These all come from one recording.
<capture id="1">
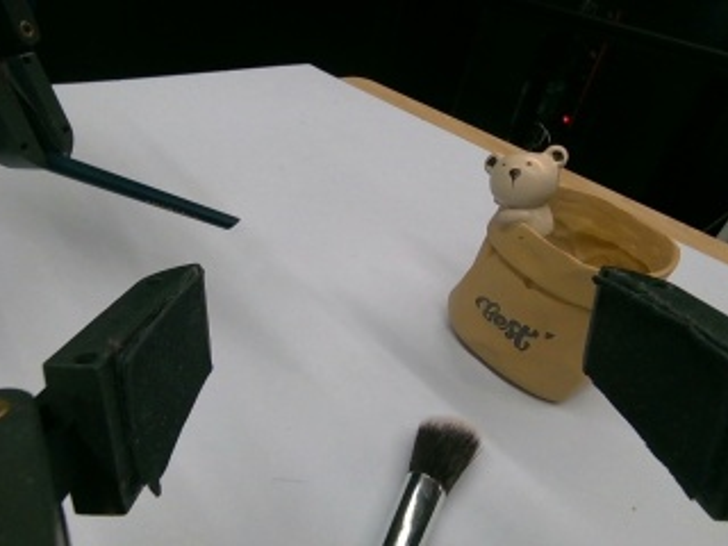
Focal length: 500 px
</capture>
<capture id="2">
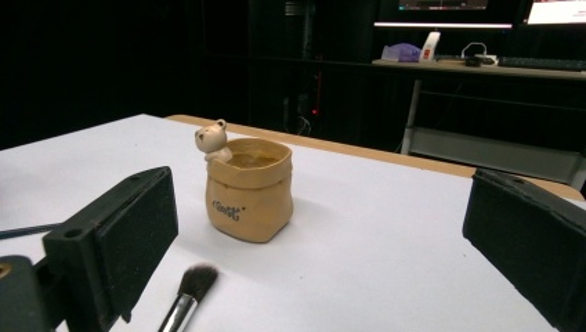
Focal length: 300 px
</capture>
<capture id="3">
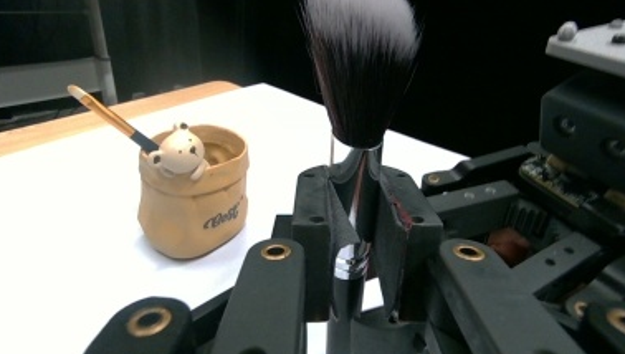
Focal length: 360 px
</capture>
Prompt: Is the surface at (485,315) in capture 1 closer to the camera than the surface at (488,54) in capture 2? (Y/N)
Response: Y

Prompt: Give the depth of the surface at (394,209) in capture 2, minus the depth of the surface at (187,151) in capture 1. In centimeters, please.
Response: -6.1 cm

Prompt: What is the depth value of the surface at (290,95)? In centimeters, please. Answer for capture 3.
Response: 59.2 cm

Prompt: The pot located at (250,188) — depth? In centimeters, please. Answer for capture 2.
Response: 24.8 cm

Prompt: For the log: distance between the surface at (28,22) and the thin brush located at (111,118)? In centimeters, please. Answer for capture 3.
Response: 154.6 cm

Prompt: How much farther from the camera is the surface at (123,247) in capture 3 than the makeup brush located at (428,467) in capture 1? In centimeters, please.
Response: 9.3 cm

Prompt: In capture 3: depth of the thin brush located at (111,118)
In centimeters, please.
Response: 23.0 cm

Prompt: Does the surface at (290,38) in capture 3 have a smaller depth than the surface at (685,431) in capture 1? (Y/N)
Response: N

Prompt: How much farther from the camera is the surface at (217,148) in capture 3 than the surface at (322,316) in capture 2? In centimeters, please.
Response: 9.2 cm

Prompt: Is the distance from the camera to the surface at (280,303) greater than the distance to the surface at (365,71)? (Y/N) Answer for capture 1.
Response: N

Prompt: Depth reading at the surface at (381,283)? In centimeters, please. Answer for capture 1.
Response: 29.2 cm

